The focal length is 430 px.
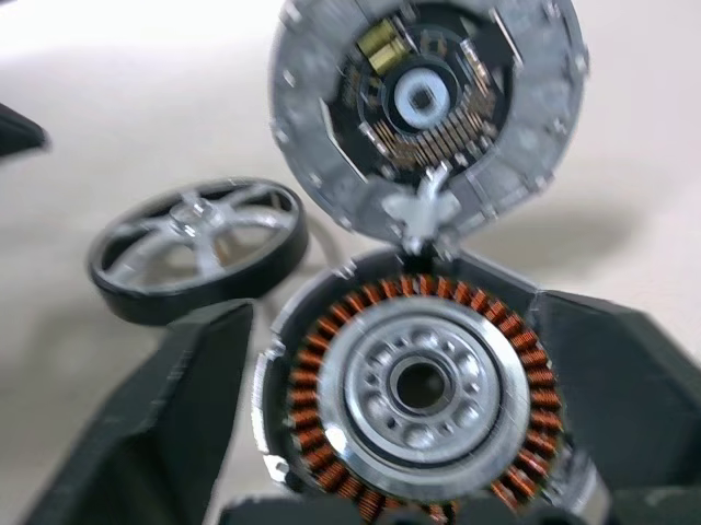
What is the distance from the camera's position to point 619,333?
0.255 ft

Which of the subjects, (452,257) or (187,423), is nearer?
(187,423)

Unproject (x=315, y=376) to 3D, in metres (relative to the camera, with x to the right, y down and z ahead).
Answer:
(-0.009, 0.035, 0.130)

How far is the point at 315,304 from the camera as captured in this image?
0.460 feet

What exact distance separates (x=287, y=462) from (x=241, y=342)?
42 millimetres

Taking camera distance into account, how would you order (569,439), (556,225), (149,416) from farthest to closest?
(556,225) > (569,439) > (149,416)

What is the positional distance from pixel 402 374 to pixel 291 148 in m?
0.08

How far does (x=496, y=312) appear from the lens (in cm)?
13.4

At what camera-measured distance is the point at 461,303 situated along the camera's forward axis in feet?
0.45

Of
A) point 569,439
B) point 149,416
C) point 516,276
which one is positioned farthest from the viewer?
point 516,276

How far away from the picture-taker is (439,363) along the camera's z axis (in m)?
0.13

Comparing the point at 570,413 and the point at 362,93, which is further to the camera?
the point at 362,93

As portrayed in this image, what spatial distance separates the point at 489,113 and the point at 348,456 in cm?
10.6

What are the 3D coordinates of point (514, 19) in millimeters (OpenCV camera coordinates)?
(46, -66, 115)

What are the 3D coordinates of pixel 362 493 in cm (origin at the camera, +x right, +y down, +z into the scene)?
(0.4, 6.0, 11.1)

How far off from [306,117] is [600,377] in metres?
0.10

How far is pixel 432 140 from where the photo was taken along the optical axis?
0.13 m

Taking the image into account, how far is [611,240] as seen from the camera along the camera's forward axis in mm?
168

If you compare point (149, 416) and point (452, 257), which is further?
point (452, 257)

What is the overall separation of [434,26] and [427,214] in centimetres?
5.3

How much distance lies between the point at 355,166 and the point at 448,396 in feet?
0.24

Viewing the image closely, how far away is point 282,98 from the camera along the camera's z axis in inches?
4.99

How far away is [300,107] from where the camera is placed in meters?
0.13
